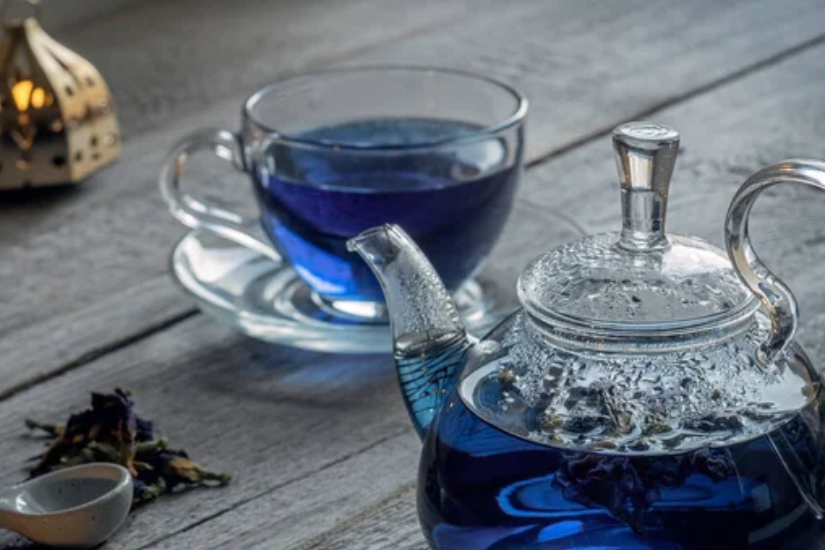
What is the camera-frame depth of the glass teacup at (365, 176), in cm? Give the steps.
Opposite edges: (159, 183), (519, 183)
True size across the line of sight ~ 13.8 cm
Size in the image = 519 - 159 = 360 px
Focal length ~ 2660 px
Depth = focal length * true size / size in the image = 2660 * 13.8 / 360 = 102.0 cm
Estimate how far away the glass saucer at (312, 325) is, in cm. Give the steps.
Opposite edges: (169, 266), (583, 230)
True size across the line of sight ~ 16.5 cm
Size in the image = sqrt((583 - 169)**2 + (266 - 230)**2) = 416 px
Depth = focal length * true size / size in the image = 2660 * 16.5 / 416 = 105.5 cm
